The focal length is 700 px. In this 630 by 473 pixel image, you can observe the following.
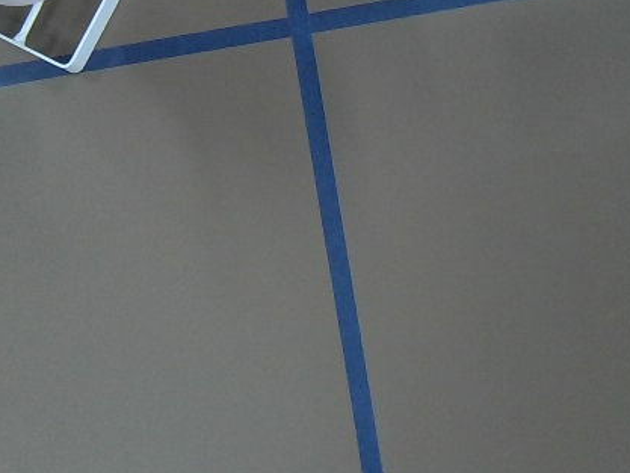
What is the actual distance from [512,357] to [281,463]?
0.126 meters

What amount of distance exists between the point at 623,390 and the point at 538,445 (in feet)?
0.163

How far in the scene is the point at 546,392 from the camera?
1.144ft

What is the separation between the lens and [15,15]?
34.5 centimetres

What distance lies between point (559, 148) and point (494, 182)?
0.118ft

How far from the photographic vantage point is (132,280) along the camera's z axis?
0.352 metres

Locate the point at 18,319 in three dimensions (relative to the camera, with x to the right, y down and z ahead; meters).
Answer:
(-0.147, 0.041, 0.355)

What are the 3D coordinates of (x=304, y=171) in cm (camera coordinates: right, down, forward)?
(-0.5, -3.2, 34.7)

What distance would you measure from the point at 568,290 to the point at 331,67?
0.528ft

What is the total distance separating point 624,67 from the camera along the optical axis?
0.339 meters

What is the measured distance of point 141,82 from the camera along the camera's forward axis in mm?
347

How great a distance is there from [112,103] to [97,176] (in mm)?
37

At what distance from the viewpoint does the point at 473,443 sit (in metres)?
0.351

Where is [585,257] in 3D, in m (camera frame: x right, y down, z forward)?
(0.134, 0.010, 0.345)

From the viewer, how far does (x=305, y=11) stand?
1.123ft

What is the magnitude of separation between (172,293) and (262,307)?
0.045m

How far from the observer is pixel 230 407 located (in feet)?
1.161

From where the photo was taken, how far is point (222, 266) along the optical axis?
1.150ft
